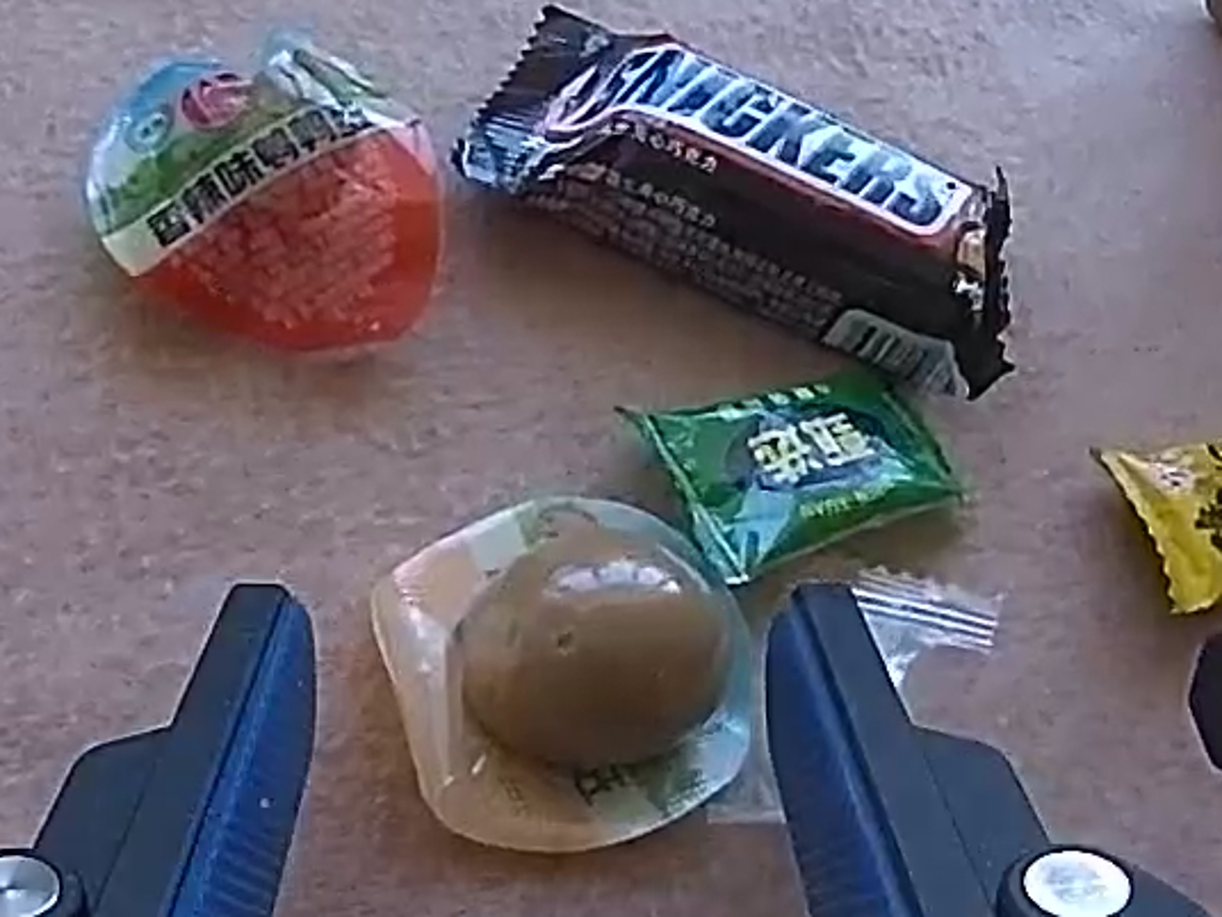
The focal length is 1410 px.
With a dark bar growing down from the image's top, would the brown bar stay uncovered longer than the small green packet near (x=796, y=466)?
No.
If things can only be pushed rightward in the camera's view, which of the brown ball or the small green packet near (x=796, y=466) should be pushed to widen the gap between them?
The small green packet.
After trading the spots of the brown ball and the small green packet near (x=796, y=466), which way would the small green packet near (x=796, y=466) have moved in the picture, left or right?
Left.
